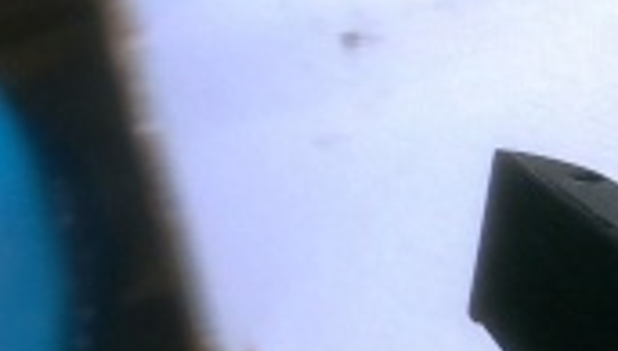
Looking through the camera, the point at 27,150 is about 15.6 cm away.
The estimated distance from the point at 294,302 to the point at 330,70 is 9.4 cm.
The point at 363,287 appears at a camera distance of 32.3 cm.
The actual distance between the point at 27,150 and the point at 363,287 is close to 19.1 cm.
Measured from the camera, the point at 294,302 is 31.9 cm away.
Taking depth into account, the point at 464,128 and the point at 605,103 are 5.6 cm apart.
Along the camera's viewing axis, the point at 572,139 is 33.9 cm out.
